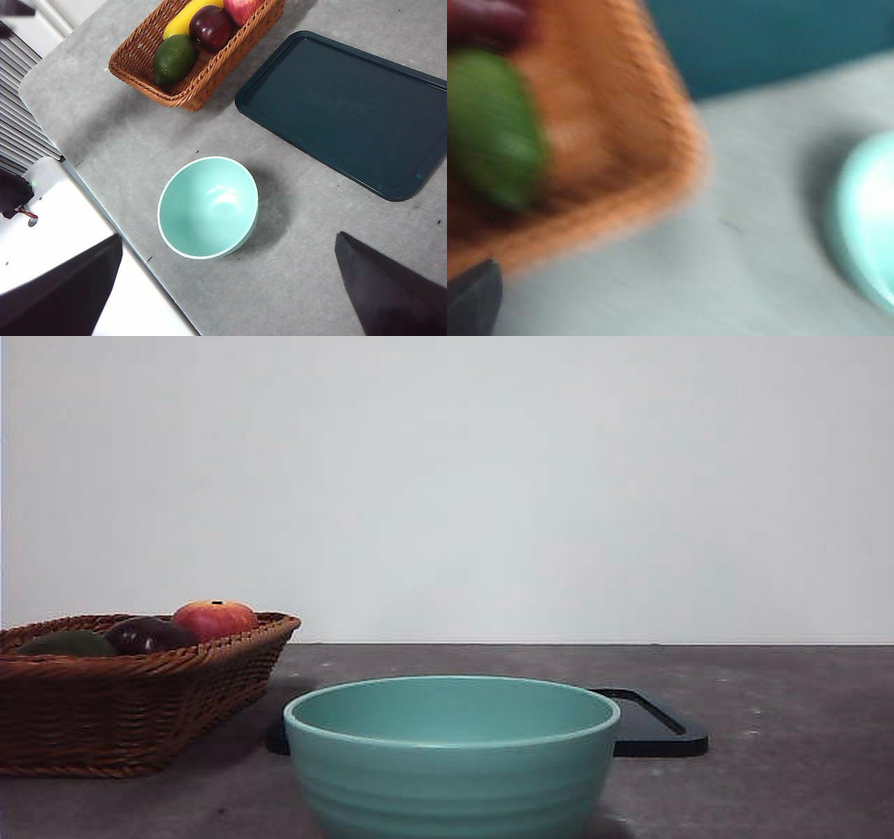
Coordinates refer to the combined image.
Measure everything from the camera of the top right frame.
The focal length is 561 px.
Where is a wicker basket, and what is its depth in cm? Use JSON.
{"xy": [622, 104], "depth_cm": 34.0}
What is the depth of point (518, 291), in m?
0.312
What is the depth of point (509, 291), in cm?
31.0
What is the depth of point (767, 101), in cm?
41.1
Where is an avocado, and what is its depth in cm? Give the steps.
Location: (486, 125)
Endpoints: (456, 51), (526, 210)
Apparent span = sqrt((526 - 456)^2 + (210 - 51)^2) = 174 px
Real span: about 9.1 cm
Depth = focal length * real span / apparent span = 561 * 9.1 / 174 = 29.3 cm
